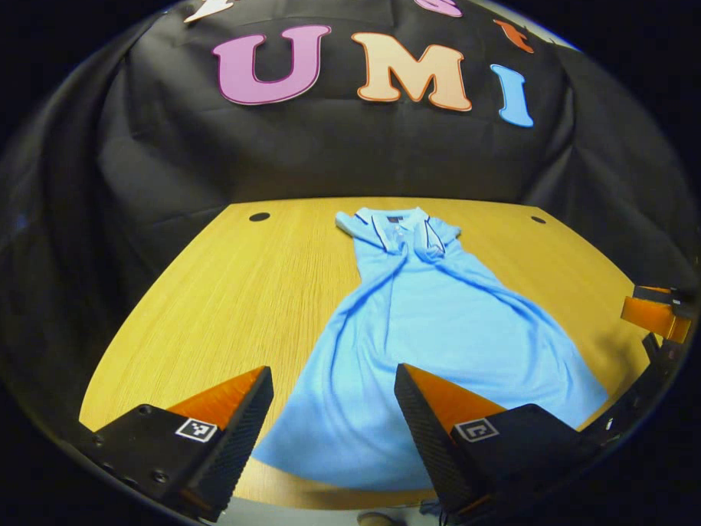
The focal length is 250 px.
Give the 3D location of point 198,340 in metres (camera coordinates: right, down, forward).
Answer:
(-0.183, 0.107, 0.242)

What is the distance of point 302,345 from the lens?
9.85 inches

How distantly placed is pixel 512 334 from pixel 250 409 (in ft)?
0.978

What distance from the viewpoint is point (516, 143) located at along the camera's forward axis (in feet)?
1.835

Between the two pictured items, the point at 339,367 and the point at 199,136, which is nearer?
the point at 339,367

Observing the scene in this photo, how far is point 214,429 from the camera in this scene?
0.059 m

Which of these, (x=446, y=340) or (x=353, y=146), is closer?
(x=446, y=340)

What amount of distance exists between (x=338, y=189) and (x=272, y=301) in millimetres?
470

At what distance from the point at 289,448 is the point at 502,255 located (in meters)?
0.478

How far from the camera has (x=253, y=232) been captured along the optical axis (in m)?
0.483

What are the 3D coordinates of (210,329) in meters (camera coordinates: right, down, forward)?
(-0.174, 0.094, 0.260)

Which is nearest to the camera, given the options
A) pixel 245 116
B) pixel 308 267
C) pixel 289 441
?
pixel 289 441

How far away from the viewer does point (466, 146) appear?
0.571 meters

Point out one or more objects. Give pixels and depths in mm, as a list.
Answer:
- shirt [437,334]: 252 mm
- table [245,296]: 315 mm

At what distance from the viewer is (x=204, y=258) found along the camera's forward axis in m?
0.401

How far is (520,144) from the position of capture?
1.846 feet

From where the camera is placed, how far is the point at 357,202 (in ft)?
2.098

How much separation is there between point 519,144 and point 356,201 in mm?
599
